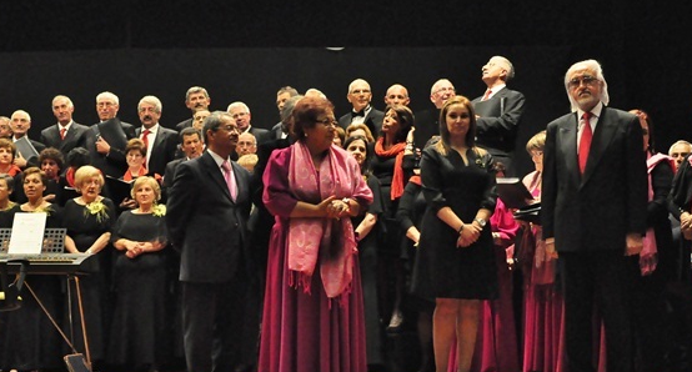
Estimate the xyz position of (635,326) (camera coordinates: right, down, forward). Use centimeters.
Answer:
(150, 73, 640)

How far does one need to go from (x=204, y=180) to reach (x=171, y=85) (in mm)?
4884

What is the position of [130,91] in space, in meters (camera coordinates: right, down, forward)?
(-1.89, -0.82, 10.81)

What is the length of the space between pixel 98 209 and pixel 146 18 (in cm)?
297

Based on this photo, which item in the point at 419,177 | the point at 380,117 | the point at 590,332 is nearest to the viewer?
the point at 590,332

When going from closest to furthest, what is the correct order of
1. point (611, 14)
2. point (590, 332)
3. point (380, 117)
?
point (590, 332), point (380, 117), point (611, 14)

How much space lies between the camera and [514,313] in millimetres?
7150

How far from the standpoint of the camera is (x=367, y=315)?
7.27m

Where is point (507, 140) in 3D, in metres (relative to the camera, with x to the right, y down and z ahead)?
(0.96, -0.27, 7.36)

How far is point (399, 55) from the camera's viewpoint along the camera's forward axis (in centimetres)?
1049

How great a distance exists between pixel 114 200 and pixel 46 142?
4.54ft

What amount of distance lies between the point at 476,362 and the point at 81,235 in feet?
9.19

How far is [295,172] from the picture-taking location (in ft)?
18.4

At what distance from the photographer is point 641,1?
9556mm

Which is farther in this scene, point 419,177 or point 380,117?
point 380,117

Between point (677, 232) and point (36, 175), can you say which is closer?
point (677, 232)

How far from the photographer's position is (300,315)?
550 centimetres

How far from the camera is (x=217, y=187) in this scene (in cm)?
609

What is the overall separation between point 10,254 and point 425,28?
4875mm

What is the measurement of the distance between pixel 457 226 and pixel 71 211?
329 centimetres

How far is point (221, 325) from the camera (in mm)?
6155

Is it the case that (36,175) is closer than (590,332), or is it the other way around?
(590,332)

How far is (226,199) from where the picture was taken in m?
6.10
